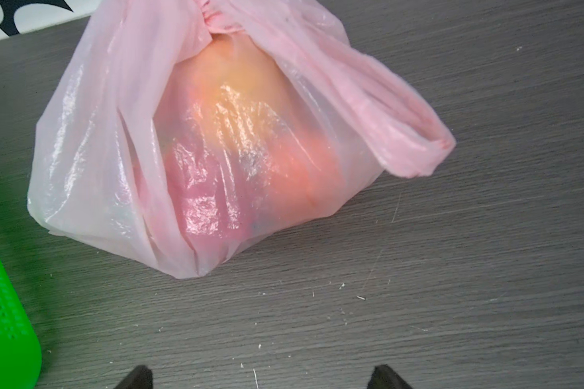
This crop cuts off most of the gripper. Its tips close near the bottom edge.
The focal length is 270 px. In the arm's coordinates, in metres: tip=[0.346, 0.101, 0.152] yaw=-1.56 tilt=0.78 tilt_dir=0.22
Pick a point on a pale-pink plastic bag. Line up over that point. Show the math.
Pale-pink plastic bag: pixel (97, 157)
Going straight down, the gripper lands at: (303, 338)
Gap right in the image ≈ -0.106 m
Gap up in the image ≈ 0.100 m
Image right, in the arm's axes = (cos(yaw), sin(yaw)) = (cos(-1.56), sin(-1.56)) = (0.011, -1.000)
Image up, in the arm's axes = (-sin(yaw), cos(yaw)) = (1.000, 0.011)
Move = gap right * image right + gap up * image up = -0.106 * (0.011, -1.000) + 0.100 * (1.000, 0.011) = (0.099, 0.107) m
Target = tip + move = (0.346, 0.101) + (0.099, 0.107) = (0.445, 0.208) m
Distance to move = sqrt(0.099^2 + 0.107^2) = 0.146 m
Lined up already (within 0.02 m)? 0.146 >= 0.02, so no
